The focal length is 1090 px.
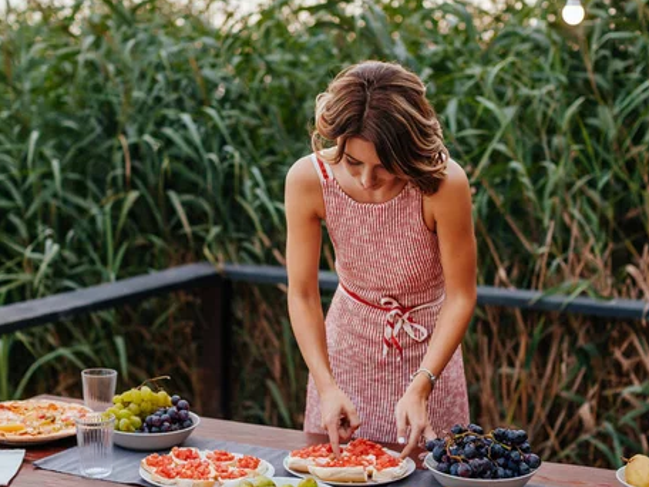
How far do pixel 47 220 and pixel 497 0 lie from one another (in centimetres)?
203

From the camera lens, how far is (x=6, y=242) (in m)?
4.21

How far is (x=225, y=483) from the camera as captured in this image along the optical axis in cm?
206

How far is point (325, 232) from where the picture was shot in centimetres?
437

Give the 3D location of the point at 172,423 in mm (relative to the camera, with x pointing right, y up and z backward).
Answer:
(-343, -407, -2453)

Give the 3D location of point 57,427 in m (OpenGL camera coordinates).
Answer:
(-0.61, -0.42, -2.50)

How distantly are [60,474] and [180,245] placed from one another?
2371 millimetres

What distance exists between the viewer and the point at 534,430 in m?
4.05

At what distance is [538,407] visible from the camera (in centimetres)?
395

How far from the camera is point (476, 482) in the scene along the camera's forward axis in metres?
2.14

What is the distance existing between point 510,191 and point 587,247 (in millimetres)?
351

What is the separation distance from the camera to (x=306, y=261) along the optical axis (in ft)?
8.91

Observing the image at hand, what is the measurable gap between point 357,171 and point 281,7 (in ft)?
7.06

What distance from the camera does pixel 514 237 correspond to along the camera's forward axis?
410 cm

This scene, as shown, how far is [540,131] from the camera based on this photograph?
4102mm

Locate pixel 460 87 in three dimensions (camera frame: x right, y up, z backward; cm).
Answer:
(53, 60, -420)

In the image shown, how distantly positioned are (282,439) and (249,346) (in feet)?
6.64

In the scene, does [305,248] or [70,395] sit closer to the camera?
[305,248]

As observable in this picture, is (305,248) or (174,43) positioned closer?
(305,248)

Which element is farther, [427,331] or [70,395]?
[70,395]

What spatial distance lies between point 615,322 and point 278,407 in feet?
4.79
